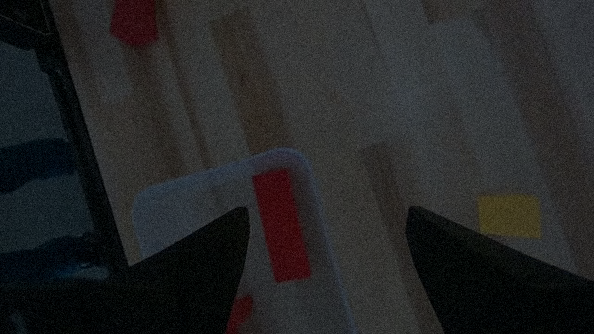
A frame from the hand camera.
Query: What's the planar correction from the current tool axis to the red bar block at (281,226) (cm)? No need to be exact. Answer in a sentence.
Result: The move is 3 cm to the left and 8 cm down.
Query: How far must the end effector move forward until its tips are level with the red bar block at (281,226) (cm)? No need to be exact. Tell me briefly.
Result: 12 cm or so.
